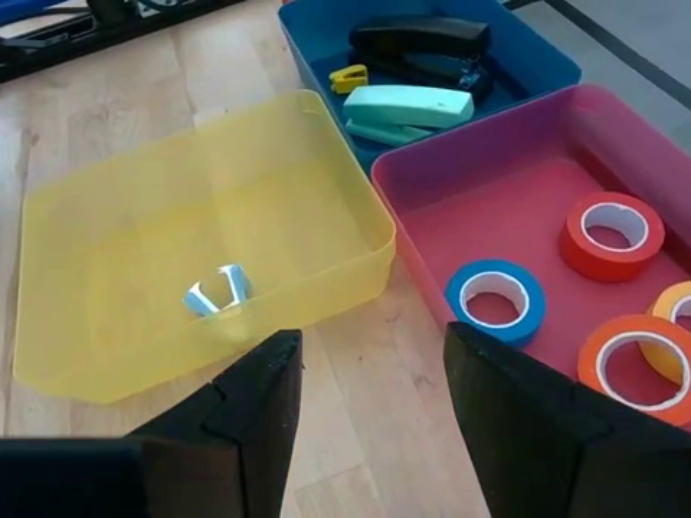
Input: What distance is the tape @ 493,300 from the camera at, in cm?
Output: 33.0 cm
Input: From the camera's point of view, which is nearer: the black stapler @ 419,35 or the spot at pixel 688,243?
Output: The spot at pixel 688,243
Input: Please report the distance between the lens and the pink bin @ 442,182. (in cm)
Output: 37.3 cm
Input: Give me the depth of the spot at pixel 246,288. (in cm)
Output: 34.7 cm
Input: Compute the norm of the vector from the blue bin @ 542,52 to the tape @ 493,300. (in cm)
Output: 21.6 cm
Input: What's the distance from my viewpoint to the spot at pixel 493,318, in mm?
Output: 320 mm
